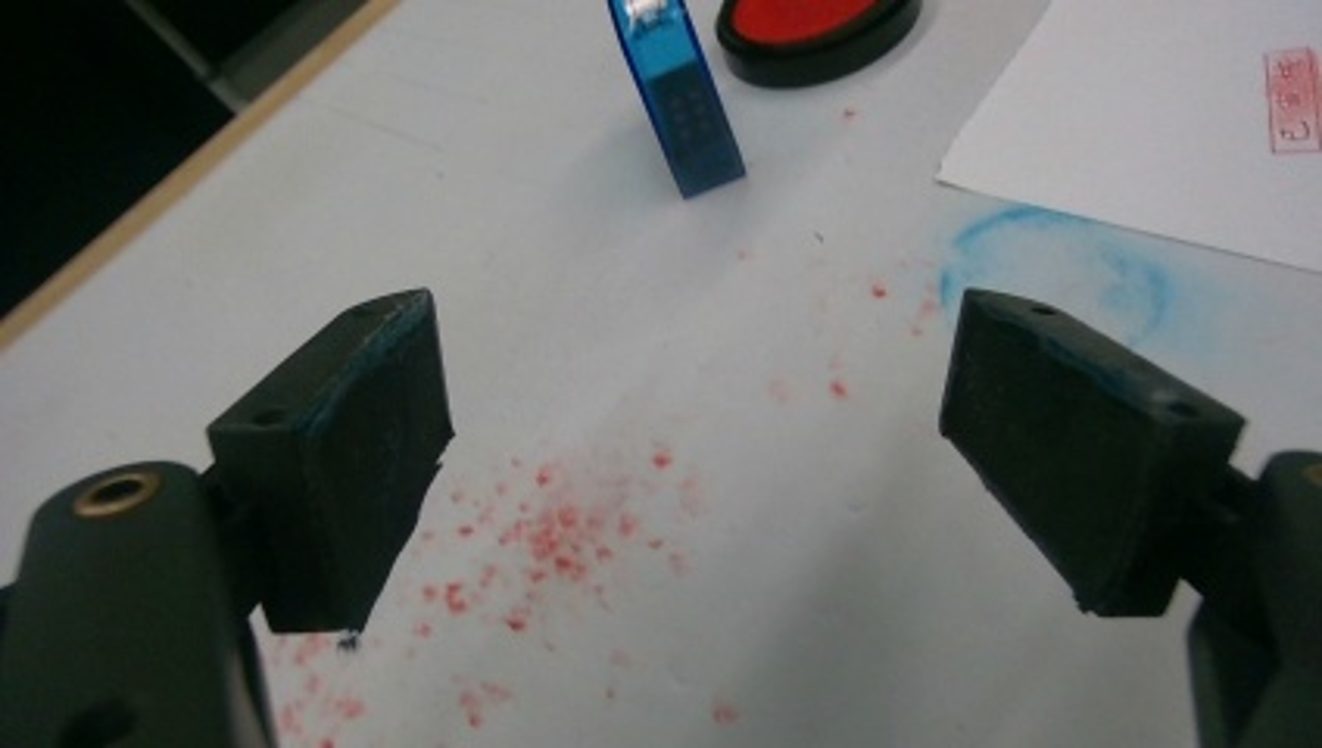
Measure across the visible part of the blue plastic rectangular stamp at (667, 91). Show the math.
True size ≈ 1.9 cm
Opposite edges: (642, 101), (709, 76)
Apparent size = √((709 − 642)² + (101 − 76)²) = 72 px
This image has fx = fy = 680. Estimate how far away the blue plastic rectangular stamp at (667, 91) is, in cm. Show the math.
Depth = focal length × true size ÷ apparent size = 680 × 1.9 ÷ 72 = 17.9 cm
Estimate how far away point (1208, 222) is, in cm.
15.0
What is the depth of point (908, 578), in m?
0.13
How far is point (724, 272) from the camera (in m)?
0.19
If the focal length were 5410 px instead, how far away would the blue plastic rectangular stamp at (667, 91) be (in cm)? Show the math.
Depth = focal length × true size ÷ apparent size = 5410 × 1.9 ÷ 72 = 142.8 cm
